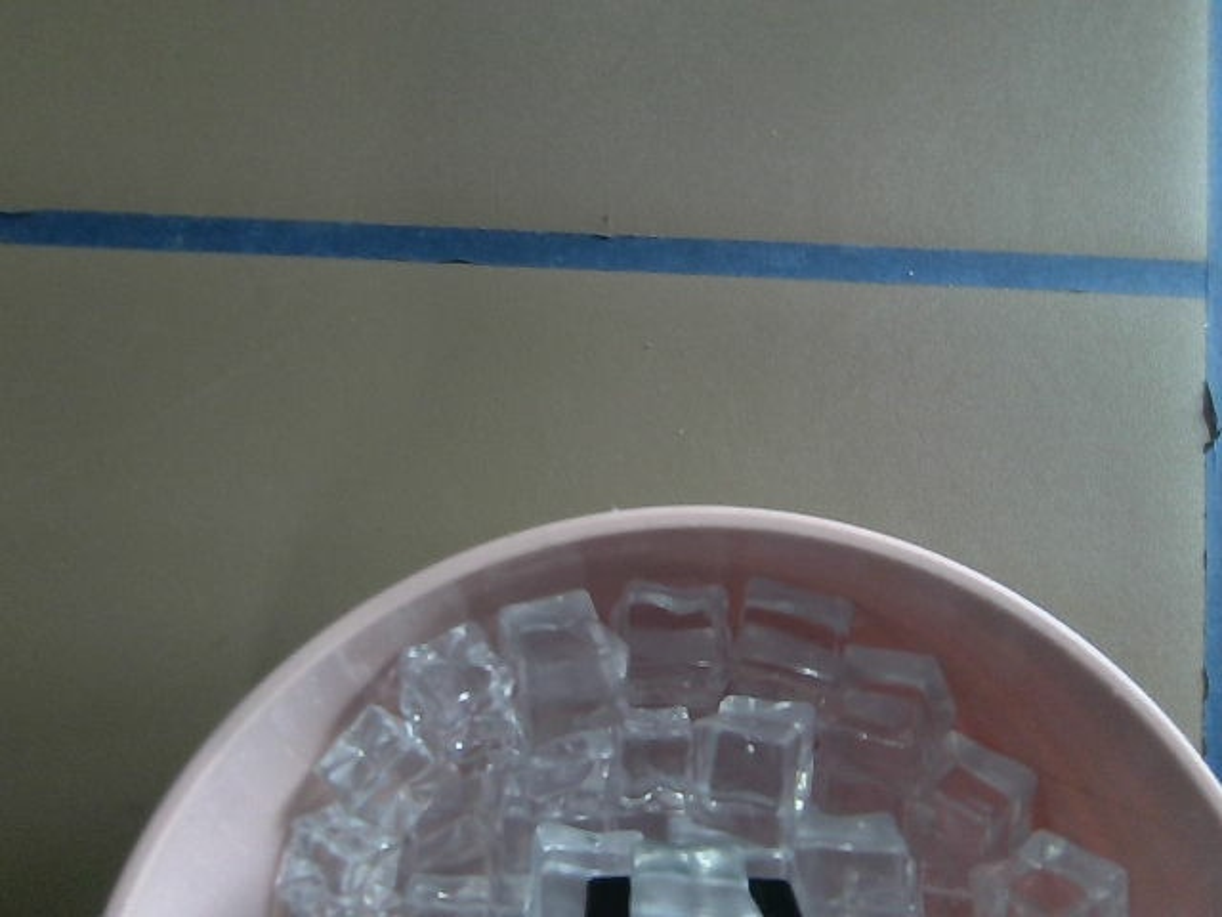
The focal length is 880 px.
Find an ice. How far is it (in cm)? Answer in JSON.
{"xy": [673, 629], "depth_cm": 19.3}
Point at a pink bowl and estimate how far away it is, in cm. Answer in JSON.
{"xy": [1131, 791], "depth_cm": 15.9}
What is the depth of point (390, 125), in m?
0.247
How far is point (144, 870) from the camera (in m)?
0.139
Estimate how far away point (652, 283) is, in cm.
24.5
